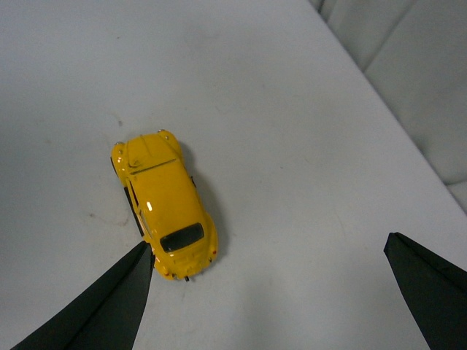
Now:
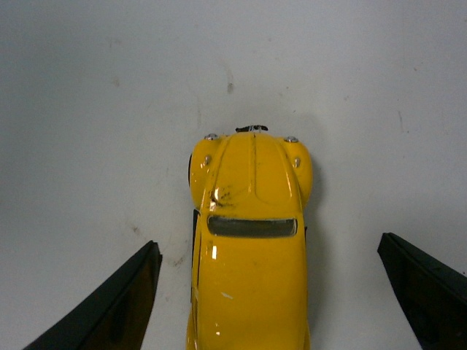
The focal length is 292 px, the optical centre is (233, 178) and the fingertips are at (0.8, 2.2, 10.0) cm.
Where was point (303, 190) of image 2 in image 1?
[175, 149]
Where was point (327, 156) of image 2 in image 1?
[188, 138]
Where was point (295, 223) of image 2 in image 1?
[176, 159]
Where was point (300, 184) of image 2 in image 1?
[173, 147]
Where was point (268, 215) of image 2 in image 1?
[160, 161]
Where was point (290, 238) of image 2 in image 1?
[173, 163]
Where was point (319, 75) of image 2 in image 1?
[167, 102]
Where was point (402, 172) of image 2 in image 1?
[229, 133]
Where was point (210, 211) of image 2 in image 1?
[132, 169]
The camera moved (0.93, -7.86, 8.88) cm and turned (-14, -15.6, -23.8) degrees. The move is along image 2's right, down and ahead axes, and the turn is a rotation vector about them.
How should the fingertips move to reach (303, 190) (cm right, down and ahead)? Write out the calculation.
Match in image 1: (175, 149)
Lens distortion: small
Corrected for the turn = (175, 149) rotated by (14, 15.6, 23.8) degrees = (285, 70)
Parallax in y = 70 - 190 = -120 px
Pixels from centre = 70 - 178 = -108 px
Depth = (focal length * move down - pixels from centre * move ahead) / parallax = (292 * (-7.86) - (-108) * 8.88) / (-120) = (-2295.12 - (-959.04)) / (-120) = -1336.08 / (-120) = 11.1 cm
Right of the camera = (x - centre x) * depth / focal length = (303 - 233) * 11.1 / 292 = 2.7 cm
Down from the camera = (y - centre y) * depth / focal length = (190 - 178) * 11.1 / 292 = 0.5 cm
Offset = (right, down, depth) - fingertips = (2.7, 0.5, 11.1) - (0.8, 2.2, 10.0) = (1.9, -1.7, 1.1) cm
Would closing now pinch that exact spot? no
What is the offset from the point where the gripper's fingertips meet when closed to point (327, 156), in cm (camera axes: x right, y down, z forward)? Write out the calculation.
Match in image 1: (188, 138)
Lens distortion: small
Corrected for the turn = (188, 138) rotated by (14, 15.6, 23.8) degrees = (303, 63)
Parallax in y = 63 - 156 = -93 px
Pixels from centre = 63 - 178 = -115 px
Depth = (focal length * move down - pixels from centre * move ahead) / parallax = (292 * (-7.86) - (-115) * 8.88) / (-93) = (-2295.12 - (-1021.2)) / (-93) = -1273.92 / (-93) = 13.7 cm
Right of the camera = (x - centre x) * depth / focal length = (327 - 233) * 13.7 / 292 = 4.4 cm
Down from the camera = (y - centre y) * depth / focal length = (156 - 178) * 13.7 / 292 = -1.0 cm
Offset = (right, down, depth) - fingertips = (4.4, -1.0, 13.7) - (0.8, 2.2, 10.0) = (3.6, -3.2, 3.7) cm
Would closing now pinch that exact spot? no
